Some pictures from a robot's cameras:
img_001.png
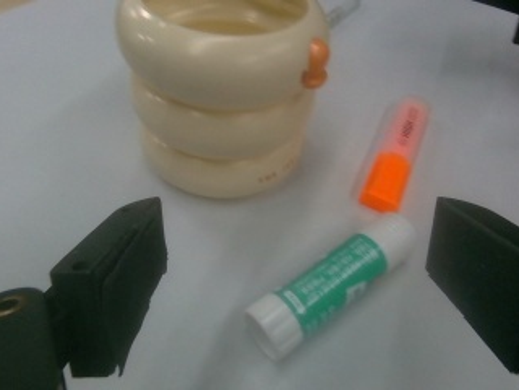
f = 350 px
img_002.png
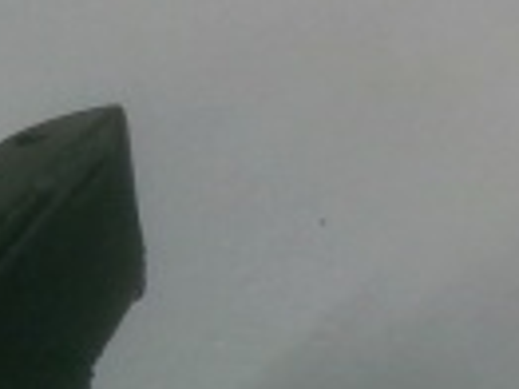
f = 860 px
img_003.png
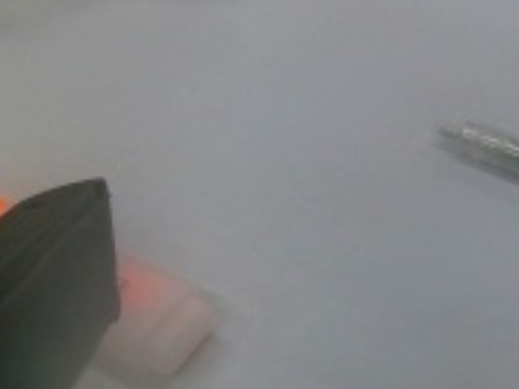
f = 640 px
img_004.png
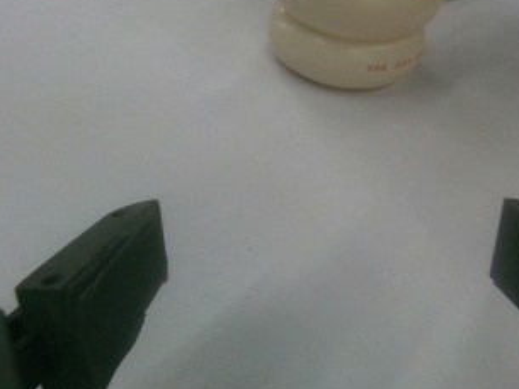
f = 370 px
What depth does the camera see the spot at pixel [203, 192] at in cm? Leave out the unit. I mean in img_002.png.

16.1

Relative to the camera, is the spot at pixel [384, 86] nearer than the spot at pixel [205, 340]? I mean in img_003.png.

no

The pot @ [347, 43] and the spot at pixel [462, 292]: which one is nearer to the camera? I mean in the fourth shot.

spot at pixel [462, 292]

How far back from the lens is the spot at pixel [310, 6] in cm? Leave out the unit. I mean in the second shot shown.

18.4

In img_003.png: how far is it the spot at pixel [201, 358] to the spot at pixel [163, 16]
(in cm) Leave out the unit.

21.2

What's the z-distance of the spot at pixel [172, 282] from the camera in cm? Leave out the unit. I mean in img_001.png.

17.9

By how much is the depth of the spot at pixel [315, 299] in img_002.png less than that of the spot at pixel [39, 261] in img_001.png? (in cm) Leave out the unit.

2.9

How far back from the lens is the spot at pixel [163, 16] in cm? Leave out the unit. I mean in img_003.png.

33.4

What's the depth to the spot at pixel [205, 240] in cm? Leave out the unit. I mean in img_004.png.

15.7

